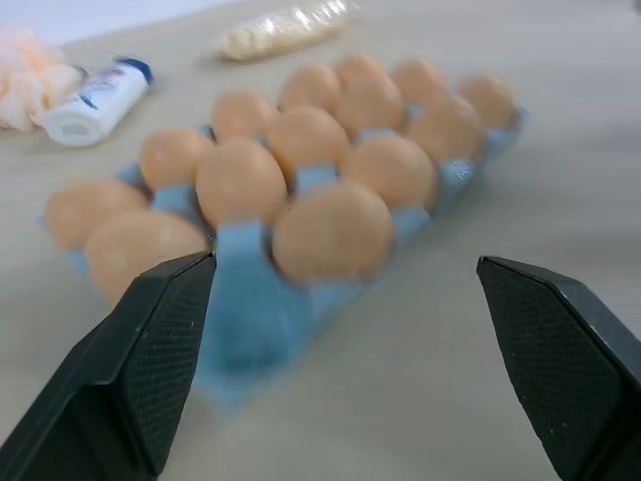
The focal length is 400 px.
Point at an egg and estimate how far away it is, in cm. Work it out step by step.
Pixel: (85, 204)
Edge pixels: (48, 231), (127, 184)
Span in the image = √((127 - 48)² + (231 - 184)²) = 92 px
Actual span ≈ 3.9 cm
Depth = focal length · actual span / span in the image = 400 · 3.9 / 92 = 17.0 cm
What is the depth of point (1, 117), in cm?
35.4
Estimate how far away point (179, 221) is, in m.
0.156
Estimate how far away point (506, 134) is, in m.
0.213
